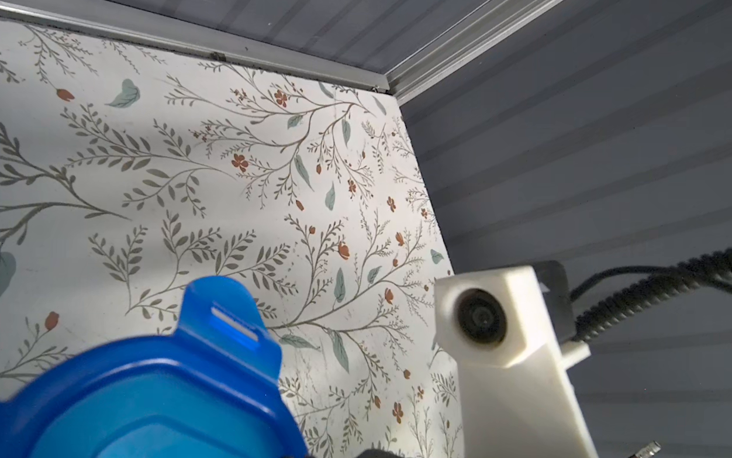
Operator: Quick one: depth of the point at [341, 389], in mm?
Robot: Its depth is about 322mm.
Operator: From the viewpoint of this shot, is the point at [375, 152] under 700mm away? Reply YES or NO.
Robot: YES
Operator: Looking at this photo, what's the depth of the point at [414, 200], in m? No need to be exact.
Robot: The depth is 0.52m.
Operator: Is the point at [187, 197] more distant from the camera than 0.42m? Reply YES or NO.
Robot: NO
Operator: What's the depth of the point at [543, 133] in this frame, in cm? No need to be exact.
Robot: 54cm from the camera.
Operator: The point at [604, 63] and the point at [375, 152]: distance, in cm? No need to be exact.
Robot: Somewhere around 27cm.
